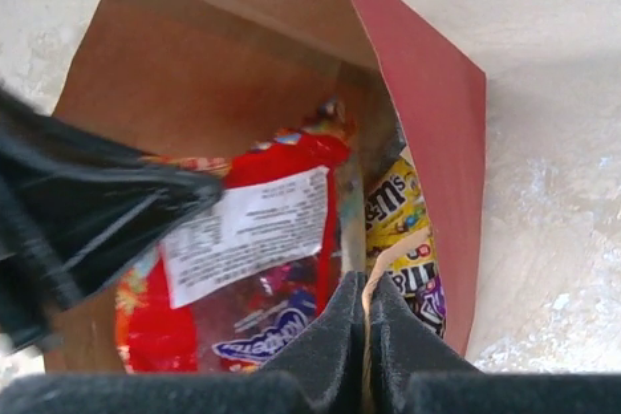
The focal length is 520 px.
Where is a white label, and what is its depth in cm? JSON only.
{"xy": [266, 224], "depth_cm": 30.7}
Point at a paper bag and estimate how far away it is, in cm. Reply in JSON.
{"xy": [186, 68], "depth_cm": 30.2}
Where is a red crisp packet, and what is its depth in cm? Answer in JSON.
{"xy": [231, 256], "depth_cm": 29.1}
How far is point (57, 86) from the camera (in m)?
0.603
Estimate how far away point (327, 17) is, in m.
0.304
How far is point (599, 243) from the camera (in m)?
0.418
